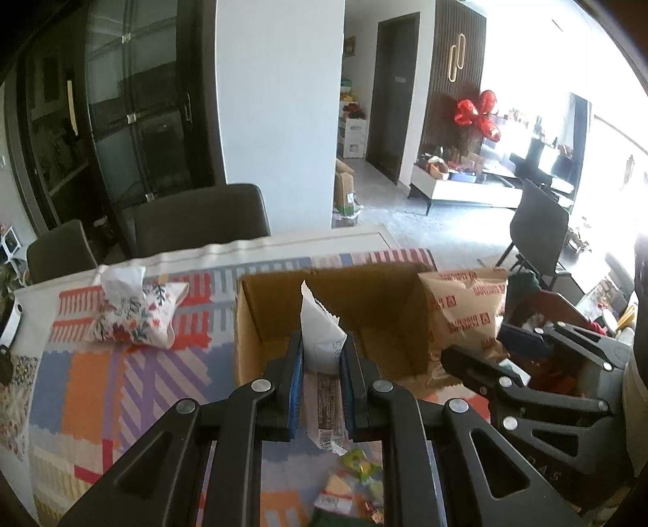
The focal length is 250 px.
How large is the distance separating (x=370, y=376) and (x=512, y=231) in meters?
1.61

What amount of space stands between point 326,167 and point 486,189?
195.4 centimetres

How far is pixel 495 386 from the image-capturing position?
3.63 inches

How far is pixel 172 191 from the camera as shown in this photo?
1.23 meters

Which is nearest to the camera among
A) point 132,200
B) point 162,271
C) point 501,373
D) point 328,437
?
point 501,373

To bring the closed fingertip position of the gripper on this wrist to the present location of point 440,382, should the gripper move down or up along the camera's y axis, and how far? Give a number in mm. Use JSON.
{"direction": "down", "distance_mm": 35}

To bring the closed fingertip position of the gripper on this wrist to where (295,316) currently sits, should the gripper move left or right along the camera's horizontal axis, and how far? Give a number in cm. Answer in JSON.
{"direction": "left", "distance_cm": 3.5}

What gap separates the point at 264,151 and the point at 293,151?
15.0cm

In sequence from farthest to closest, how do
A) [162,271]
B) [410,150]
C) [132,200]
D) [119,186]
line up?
[410,150], [132,200], [119,186], [162,271]

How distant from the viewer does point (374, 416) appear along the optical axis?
0.233 feet

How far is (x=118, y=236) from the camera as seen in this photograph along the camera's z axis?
1233mm

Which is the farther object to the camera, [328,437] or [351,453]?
[351,453]

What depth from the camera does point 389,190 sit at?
2.56 metres

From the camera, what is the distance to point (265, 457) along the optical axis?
256 millimetres

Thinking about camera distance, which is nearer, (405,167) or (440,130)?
(440,130)

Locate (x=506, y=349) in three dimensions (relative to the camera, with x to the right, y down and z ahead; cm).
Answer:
(12.5, 5.0, 12.8)

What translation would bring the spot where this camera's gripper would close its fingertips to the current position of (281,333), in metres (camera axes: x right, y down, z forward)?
(-0.059, 0.052, 0.235)

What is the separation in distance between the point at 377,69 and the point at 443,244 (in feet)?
8.06

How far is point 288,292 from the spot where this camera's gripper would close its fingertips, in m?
0.18

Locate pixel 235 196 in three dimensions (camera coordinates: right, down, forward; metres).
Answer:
(-0.216, -0.198, 0.579)

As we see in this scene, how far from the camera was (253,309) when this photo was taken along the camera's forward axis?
1.038 ft

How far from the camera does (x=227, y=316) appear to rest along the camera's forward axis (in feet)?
1.37

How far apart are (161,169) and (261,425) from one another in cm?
151.7

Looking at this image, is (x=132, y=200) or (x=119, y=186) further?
(x=132, y=200)

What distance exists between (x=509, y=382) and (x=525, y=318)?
0.56 m

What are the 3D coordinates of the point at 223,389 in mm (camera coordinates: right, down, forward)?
(-144, 168, 323)

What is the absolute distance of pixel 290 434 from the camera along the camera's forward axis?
0.222ft
